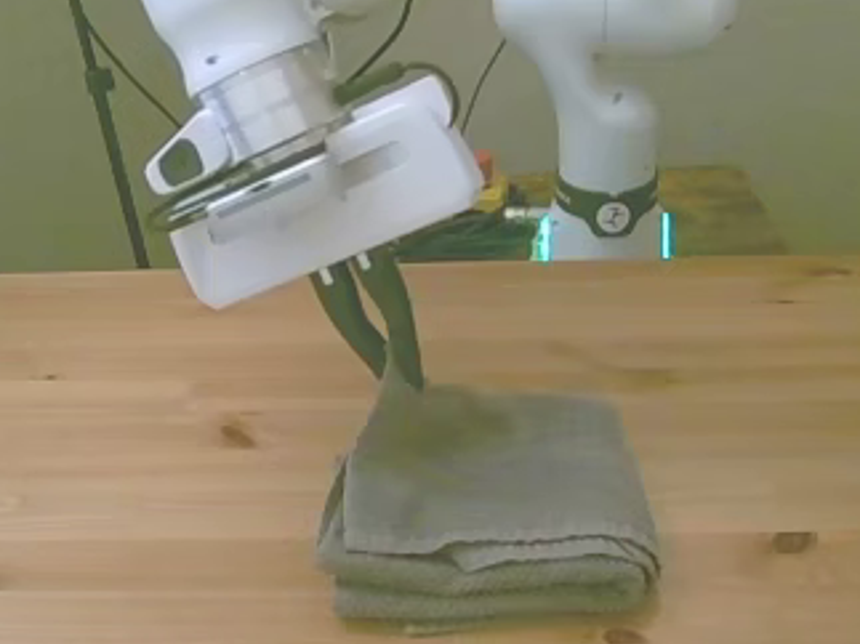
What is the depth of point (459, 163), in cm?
61.3
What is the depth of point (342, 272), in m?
0.661
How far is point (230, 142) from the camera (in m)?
0.612
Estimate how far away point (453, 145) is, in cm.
61.2
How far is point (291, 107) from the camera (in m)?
0.602
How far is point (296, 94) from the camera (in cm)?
60.3
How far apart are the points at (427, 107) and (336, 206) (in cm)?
8.2
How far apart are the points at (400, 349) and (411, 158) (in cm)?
12.5
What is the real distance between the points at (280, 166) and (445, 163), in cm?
9.8
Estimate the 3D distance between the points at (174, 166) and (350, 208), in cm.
10.9
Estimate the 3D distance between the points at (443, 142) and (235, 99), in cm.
12.1
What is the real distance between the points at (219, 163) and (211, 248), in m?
0.064
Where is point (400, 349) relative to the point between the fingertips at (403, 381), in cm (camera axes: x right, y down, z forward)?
-0.1, -2.1, -2.0
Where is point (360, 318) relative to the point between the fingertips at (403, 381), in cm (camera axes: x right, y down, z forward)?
-2.6, -4.1, -2.2
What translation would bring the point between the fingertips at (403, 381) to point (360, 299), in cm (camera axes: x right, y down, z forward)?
-2.7, -5.4, -1.4
